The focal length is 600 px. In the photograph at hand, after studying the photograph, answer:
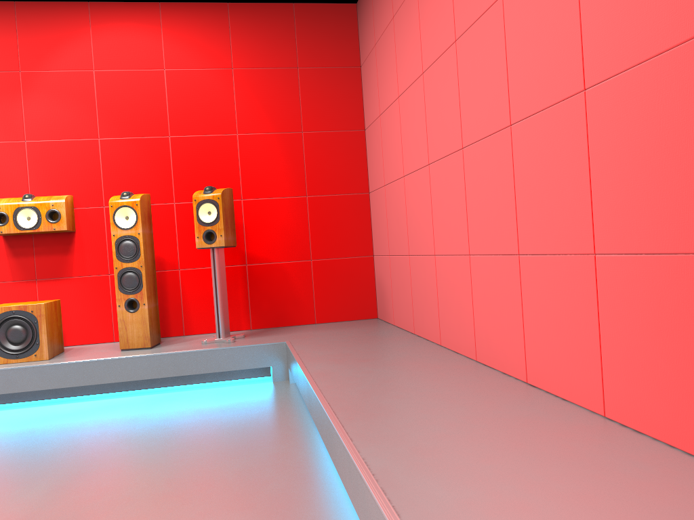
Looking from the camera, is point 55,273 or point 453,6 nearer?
point 453,6

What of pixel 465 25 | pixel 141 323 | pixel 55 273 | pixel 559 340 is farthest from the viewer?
pixel 55 273

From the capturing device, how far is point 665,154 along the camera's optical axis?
150 centimetres

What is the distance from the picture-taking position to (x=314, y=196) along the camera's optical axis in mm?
4693

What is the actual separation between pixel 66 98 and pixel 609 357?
4080 mm

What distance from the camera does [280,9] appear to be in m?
4.63

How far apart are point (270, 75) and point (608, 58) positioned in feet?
10.9

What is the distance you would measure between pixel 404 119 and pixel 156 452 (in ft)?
7.65

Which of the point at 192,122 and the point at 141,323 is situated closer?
the point at 141,323

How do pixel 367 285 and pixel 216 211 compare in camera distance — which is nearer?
pixel 216 211

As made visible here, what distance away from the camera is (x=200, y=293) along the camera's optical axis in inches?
179

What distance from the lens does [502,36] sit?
2.33 m

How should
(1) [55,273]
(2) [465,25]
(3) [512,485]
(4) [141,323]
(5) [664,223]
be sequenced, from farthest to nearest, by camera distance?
(1) [55,273] → (4) [141,323] → (2) [465,25] → (5) [664,223] → (3) [512,485]

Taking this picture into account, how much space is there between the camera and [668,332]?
1536 millimetres

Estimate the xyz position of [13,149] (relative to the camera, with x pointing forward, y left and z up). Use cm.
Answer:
(430, 238, 79)

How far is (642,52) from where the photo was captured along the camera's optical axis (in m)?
1.56

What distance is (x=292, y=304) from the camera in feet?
15.3

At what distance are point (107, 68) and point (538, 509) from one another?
4280 millimetres

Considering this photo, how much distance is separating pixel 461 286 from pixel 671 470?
160 cm

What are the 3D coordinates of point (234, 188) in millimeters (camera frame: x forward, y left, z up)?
(4576, 859, 544)

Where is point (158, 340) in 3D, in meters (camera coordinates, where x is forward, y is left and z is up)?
(4.13, 1.29, -0.55)

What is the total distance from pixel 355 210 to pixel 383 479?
3410 mm

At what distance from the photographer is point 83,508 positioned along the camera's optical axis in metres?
2.04
